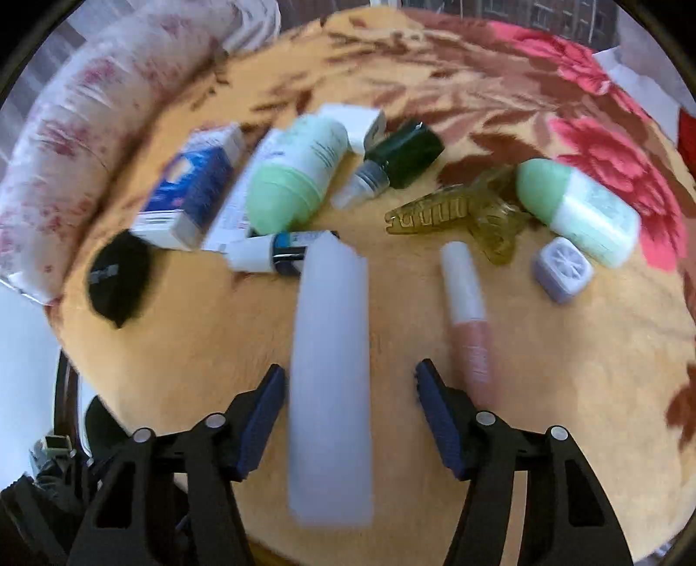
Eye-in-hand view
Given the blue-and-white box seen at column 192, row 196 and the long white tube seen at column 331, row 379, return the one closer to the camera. long white tube
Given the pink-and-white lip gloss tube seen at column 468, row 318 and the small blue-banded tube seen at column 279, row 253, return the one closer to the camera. pink-and-white lip gloss tube
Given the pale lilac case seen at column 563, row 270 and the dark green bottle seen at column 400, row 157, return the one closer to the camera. pale lilac case
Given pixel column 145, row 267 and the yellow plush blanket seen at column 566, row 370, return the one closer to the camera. yellow plush blanket seen at column 566, row 370
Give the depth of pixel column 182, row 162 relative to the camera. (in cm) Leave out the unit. 16.1
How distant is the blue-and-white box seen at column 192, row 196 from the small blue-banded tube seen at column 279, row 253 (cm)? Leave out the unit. 9.1
